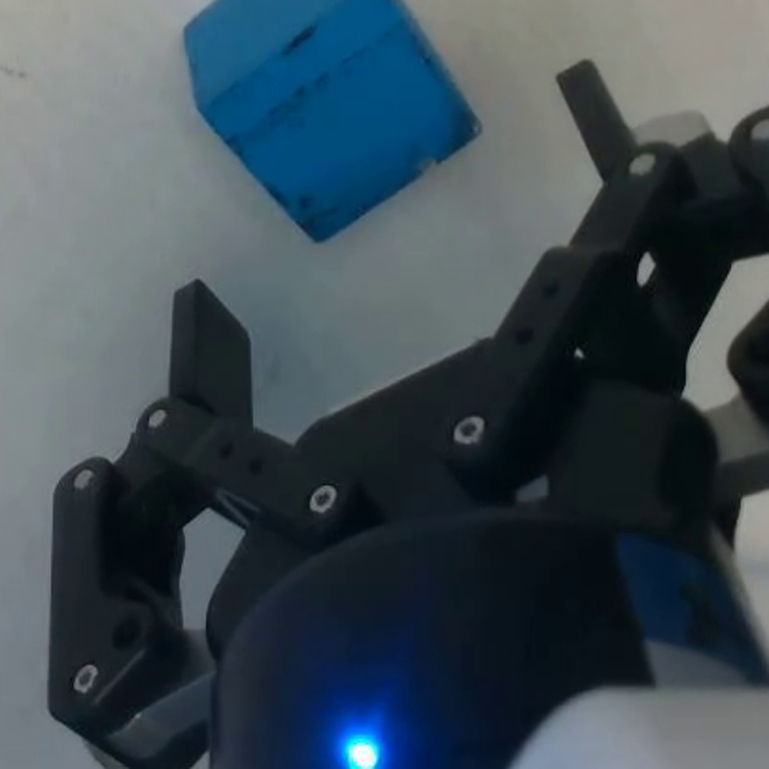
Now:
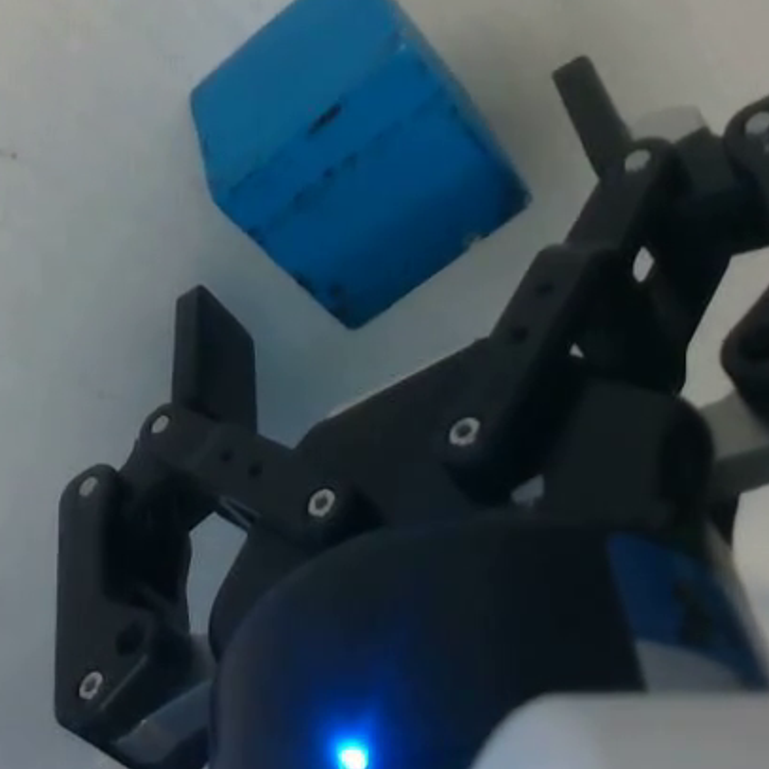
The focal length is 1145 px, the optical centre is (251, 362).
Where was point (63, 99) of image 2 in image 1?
[68, 26]
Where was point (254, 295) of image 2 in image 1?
[231, 229]
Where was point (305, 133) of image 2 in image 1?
[282, 52]
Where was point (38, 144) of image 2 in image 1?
[43, 67]
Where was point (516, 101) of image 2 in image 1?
[478, 60]
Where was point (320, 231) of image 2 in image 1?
[291, 146]
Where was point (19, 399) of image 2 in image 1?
[9, 315]
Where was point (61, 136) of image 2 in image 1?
[64, 62]
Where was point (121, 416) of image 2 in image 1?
[102, 340]
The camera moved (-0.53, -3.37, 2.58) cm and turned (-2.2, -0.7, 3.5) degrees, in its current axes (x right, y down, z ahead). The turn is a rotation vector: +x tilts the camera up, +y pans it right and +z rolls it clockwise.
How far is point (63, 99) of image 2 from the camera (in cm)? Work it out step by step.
In image 1: (68, 26)
Lens distortion: small
With the camera's turn undone = (68, 26) rotated by (2.2, 0.7, -3.5) degrees = (59, -10)
Parallax in y = -10 - 99 = -109 px
Pixels from centre = -10 - 362 = -372 px
Depth = (focal length × move down - pixels from centre × move ahead) / parallax = (1145 × (-3.37) - (-372) × 2.58) / (-109) = (-3858.65 - (-959.76)) / (-109) = -2898.89 / (-109) = 26.6 cm
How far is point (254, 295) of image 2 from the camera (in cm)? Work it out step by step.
In image 1: (231, 229)
Lens distortion: small
With the camera's turn undone = (231, 229) rotated by (2.2, 0.7, -3.5) degrees = (235, 185)
Parallax in y = 185 - 295 = -110 px
Pixels from centre = 185 - 362 = -177 px
Depth = (focal length × move down - pixels from centre × move ahead) / parallax = (1145 × (-3.37) - (-177) × 2.58) / (-110) = (-3858.65 - (-456.66)) / (-110) = -3401.99 / (-110) = 30.9 cm
